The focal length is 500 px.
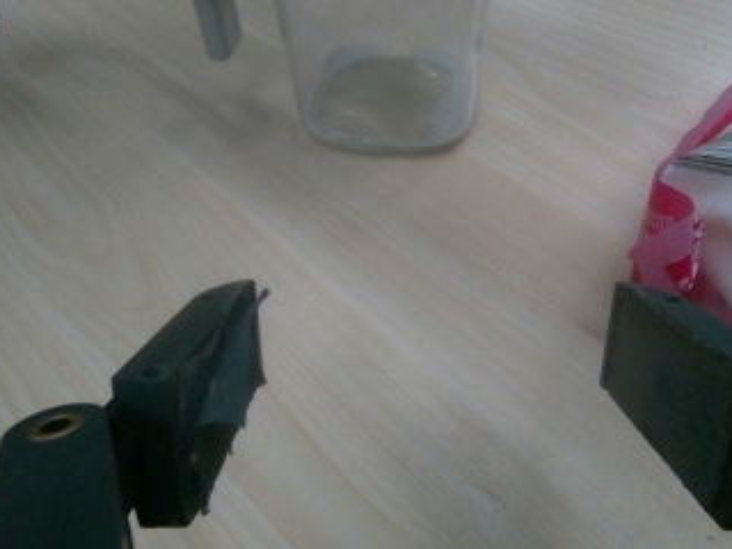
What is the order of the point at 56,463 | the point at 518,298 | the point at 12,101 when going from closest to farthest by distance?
the point at 56,463 → the point at 518,298 → the point at 12,101

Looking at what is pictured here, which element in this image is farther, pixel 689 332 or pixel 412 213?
pixel 412 213

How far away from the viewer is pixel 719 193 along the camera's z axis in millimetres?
120

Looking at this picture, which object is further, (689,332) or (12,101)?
(12,101)

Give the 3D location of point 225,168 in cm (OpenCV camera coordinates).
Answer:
(-5.9, -4.5, 21.0)

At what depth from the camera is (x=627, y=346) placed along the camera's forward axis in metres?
0.09

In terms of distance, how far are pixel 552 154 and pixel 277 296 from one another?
0.399 feet

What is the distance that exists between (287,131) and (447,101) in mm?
72

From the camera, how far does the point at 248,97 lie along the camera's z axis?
24.0 centimetres

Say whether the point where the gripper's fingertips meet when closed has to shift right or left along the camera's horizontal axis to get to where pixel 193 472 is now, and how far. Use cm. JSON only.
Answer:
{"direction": "left", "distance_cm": 3.7}

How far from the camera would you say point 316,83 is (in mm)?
208

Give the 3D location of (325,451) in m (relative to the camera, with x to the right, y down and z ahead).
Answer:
(-0.011, 0.048, 0.136)

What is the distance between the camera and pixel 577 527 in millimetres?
119

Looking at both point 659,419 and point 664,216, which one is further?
point 664,216

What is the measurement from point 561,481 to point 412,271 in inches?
3.07

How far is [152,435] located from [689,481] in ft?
0.26

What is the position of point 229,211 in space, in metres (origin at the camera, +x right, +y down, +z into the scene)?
(-0.052, -0.024, 0.195)

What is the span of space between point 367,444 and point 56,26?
12.44 inches

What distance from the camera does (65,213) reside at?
203 mm

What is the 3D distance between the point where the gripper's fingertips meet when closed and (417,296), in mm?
51

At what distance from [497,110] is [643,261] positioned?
0.361 feet

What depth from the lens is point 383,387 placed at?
14.6 cm

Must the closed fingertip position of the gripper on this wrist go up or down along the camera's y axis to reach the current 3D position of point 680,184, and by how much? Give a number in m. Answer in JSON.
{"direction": "up", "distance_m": 0.030}

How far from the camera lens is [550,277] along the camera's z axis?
16.2 cm

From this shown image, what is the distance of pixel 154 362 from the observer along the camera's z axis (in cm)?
6.8

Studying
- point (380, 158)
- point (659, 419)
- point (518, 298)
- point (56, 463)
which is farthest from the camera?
point (380, 158)

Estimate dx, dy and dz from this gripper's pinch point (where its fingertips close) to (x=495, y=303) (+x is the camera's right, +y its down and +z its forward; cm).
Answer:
(2.8, 0.3, 4.6)
